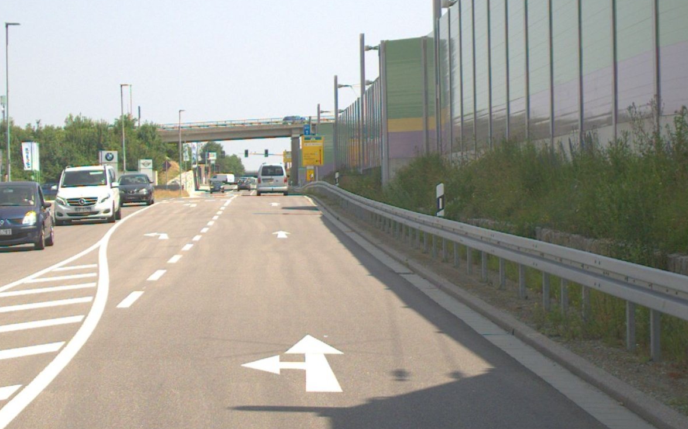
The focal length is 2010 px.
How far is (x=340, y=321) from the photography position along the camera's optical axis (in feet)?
67.3

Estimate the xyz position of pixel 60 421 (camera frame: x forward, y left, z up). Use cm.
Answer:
(1221, 173, -125)

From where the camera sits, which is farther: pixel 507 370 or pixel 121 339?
pixel 121 339

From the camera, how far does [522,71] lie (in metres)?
48.7

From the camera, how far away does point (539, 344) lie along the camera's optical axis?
18.2 meters

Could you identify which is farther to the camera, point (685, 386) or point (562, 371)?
point (562, 371)

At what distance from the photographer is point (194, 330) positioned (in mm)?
19176

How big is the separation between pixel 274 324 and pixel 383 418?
7.52 metres

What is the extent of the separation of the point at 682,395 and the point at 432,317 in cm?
771

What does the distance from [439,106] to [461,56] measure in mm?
8786

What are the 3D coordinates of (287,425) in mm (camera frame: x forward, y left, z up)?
(12117, 339, -1268)

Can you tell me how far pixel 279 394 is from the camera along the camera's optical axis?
45.4 ft

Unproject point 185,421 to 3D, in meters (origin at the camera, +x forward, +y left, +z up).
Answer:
(12.19, 0.96, -1.25)

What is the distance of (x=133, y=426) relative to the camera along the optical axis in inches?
471

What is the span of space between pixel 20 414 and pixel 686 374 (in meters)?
5.02

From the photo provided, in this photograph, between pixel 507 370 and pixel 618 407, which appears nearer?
pixel 618 407

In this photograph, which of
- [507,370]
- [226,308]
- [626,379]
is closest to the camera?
[626,379]

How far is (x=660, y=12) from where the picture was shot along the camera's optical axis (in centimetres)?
3109

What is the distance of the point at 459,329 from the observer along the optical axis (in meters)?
19.6

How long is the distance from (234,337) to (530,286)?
8.34m

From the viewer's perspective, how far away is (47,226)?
45.1 meters

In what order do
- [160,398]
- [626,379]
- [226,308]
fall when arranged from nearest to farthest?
[160,398] → [626,379] → [226,308]

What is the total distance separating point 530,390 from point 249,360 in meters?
2.93
